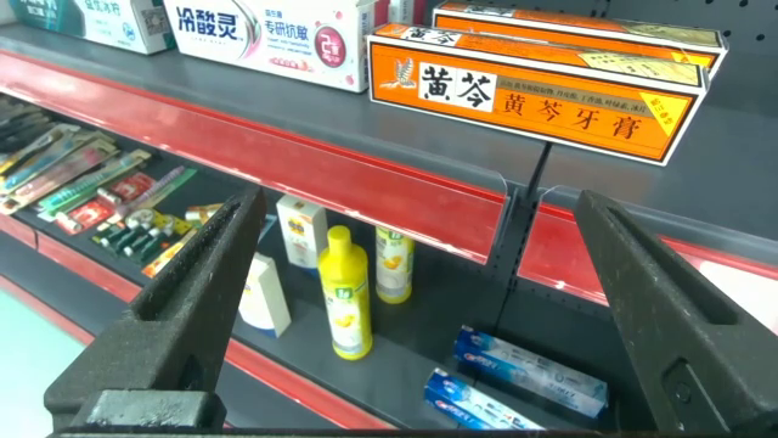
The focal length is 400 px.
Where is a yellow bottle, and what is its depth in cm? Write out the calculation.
Position in the image: (344, 257)
Endpoints: (325, 294), (369, 291)
Size in the image = √((369 - 325)² + (294 - 291)²) = 44 px
Actual size ≈ 5.4 cm
Distance from the camera = focal length × actual size / size in the image = 400 × 5.4 / 44 = 49.1 cm
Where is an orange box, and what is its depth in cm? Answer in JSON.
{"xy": [685, 44], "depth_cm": 24.9}
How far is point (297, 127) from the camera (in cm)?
26.3
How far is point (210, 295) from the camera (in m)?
0.09
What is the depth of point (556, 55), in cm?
22.8
